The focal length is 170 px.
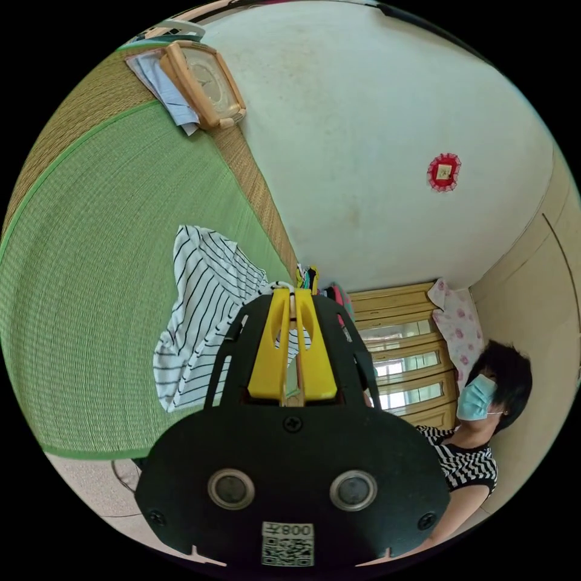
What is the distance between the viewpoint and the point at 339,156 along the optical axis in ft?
2.503

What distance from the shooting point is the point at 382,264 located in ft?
5.601

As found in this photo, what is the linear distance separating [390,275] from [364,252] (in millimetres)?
645

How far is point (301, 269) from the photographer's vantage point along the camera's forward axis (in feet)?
5.090

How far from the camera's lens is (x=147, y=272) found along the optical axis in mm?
260

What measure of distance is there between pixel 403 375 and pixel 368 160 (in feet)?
7.196

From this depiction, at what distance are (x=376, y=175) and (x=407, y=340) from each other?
1.879 meters

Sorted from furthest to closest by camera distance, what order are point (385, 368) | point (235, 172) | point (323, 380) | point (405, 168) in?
point (385, 368), point (405, 168), point (235, 172), point (323, 380)

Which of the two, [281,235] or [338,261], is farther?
[338,261]

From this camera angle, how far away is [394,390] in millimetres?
1665

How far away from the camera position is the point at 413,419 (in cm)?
140.3

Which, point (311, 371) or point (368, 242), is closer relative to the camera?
point (311, 371)

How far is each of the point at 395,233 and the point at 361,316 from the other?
3.720 ft

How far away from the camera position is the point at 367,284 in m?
2.095

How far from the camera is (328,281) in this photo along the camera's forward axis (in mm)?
2038

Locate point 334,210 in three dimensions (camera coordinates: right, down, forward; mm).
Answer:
(303, -610, 1136)

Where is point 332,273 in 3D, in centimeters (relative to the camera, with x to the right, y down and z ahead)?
(44.4, -24.1, 189.6)

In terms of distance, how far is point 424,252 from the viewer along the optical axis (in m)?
1.479

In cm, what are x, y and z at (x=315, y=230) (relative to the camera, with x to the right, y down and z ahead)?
(18.1, -51.8, 132.0)

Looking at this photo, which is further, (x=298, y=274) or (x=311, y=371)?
(x=298, y=274)

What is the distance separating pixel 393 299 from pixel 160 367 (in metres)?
2.400

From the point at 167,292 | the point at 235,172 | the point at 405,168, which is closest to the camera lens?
the point at 167,292

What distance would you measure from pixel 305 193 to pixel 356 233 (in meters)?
0.568
